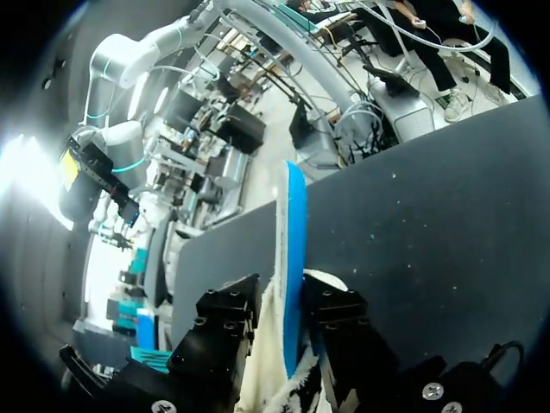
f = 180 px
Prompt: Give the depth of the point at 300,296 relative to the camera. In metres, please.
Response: 0.091 m

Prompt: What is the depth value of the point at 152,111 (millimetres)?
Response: 3869 mm

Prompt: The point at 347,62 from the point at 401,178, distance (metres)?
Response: 2.212 m

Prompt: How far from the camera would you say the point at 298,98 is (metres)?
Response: 1.073 m

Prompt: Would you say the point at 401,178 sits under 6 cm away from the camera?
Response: No

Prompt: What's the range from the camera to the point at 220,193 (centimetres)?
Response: 224.1 cm

